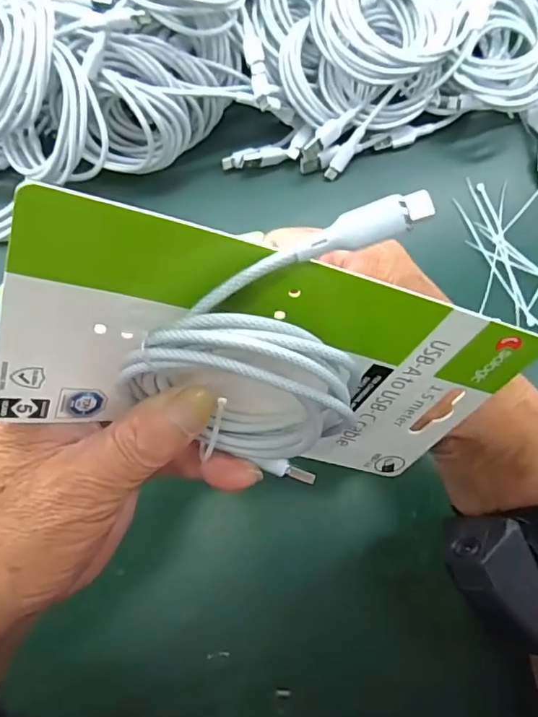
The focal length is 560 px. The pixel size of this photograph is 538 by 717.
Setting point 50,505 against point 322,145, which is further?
point 322,145

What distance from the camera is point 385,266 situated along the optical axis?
0.758 ft

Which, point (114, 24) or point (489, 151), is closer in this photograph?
point (114, 24)

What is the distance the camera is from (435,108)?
0.400 metres

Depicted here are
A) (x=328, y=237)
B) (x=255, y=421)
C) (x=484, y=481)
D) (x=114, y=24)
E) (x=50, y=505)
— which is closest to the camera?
(x=328, y=237)

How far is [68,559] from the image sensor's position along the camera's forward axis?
198 mm

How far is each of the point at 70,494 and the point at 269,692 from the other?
0.689 feet

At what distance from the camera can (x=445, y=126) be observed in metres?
0.422

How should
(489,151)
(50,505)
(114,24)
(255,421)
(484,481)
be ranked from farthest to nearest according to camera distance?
(489,151)
(114,24)
(484,481)
(255,421)
(50,505)

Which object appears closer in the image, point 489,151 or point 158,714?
point 158,714

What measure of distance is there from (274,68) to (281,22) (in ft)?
0.114

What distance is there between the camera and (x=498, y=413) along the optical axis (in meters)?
0.241

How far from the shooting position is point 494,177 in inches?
16.36

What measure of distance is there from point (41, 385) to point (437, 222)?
31.4cm

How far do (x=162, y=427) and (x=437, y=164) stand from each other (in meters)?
0.322

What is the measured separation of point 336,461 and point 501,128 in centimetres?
31.9

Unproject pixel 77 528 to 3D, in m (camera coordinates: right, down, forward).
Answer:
(-0.067, 0.060, 0.194)

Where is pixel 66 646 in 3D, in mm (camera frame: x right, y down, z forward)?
(-116, 164, 318)

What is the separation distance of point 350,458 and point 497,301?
8.00 inches

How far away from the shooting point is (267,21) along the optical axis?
0.379 m

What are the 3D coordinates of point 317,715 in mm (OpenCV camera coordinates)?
(27, 203, 324)

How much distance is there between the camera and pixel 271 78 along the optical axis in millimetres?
378

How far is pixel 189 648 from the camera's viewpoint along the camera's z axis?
1.088ft
